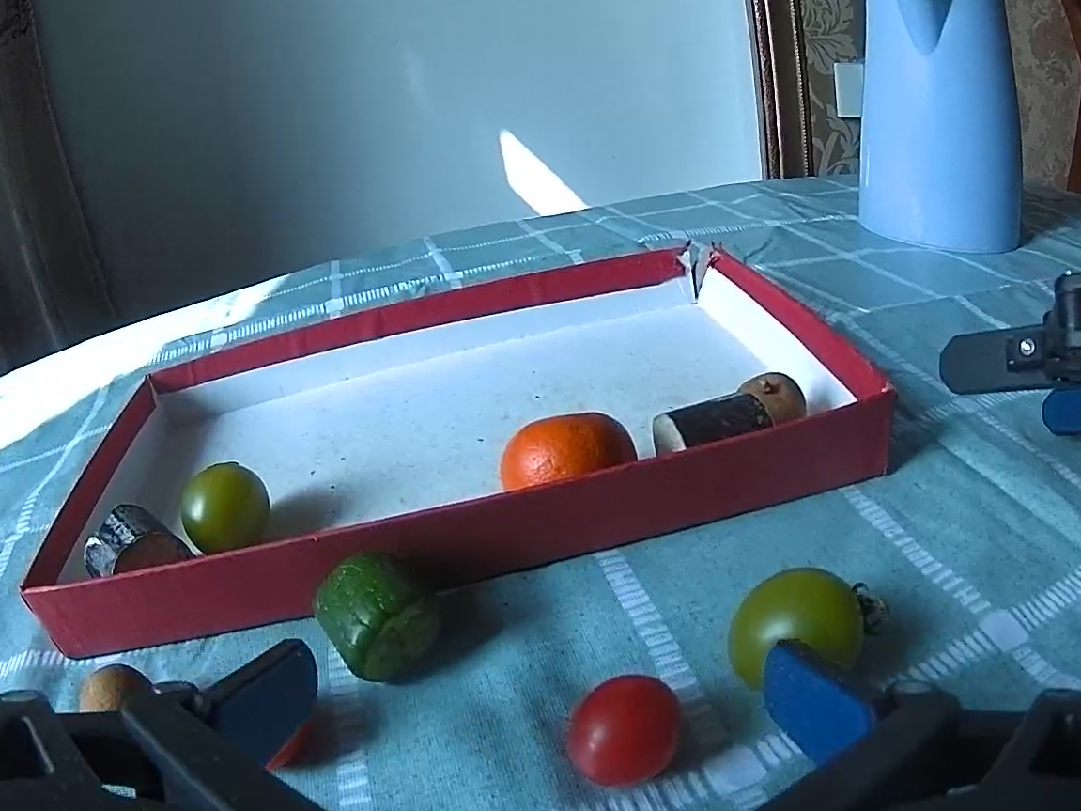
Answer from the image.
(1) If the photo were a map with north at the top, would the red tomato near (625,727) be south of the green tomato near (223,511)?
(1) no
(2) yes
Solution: 2
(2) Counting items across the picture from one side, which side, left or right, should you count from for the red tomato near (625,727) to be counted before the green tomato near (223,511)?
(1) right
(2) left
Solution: 1
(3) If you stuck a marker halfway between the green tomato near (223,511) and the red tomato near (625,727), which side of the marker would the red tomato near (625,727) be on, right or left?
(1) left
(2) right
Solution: 2
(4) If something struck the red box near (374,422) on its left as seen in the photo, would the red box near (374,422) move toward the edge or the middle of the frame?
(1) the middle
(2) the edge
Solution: 1
